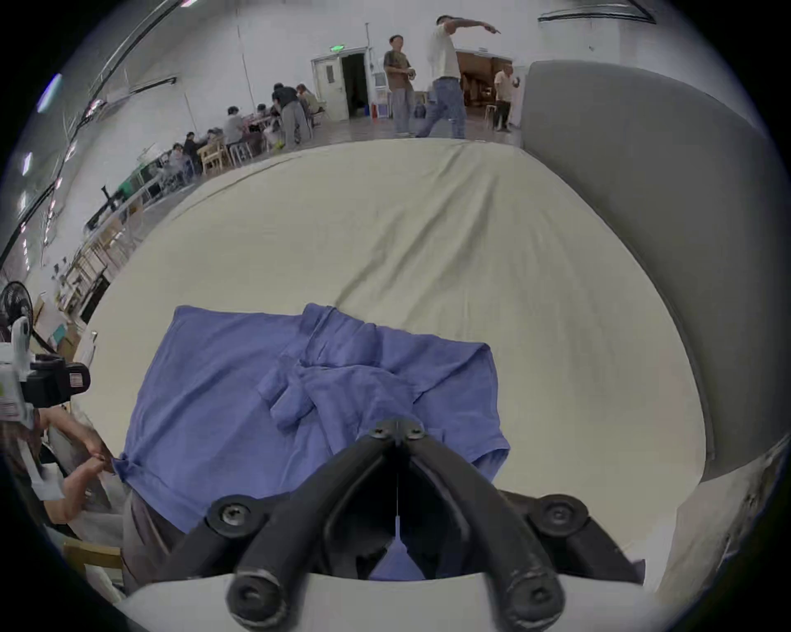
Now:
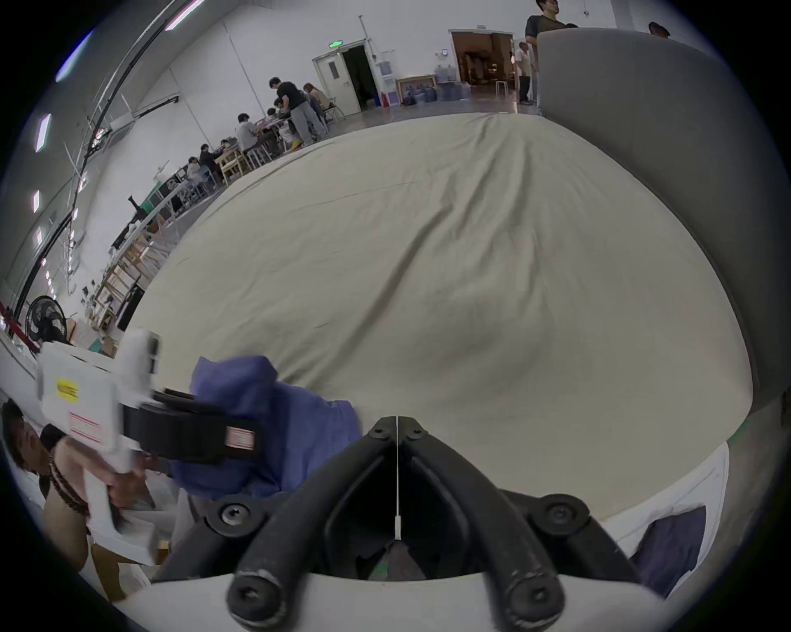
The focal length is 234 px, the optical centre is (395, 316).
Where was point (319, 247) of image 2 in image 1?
[249, 290]
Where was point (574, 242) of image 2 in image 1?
[513, 312]
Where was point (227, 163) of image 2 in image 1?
[209, 155]
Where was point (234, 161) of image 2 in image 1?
[216, 153]
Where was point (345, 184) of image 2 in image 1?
[292, 212]
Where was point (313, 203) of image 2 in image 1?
[258, 232]
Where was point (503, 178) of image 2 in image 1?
[453, 223]
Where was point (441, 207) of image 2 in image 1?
[373, 258]
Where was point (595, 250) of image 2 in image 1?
[536, 322]
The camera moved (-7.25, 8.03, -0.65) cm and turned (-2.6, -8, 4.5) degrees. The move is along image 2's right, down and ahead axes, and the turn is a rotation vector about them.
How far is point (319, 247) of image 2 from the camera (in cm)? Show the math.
In image 1: (249, 290)
Lens distortion: too large to triangulate
Depth by eye ~ 40.3 cm
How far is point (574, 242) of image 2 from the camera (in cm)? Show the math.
In image 1: (513, 312)
Lens distortion: too large to triangulate
Depth by eye ~ 27.9 cm
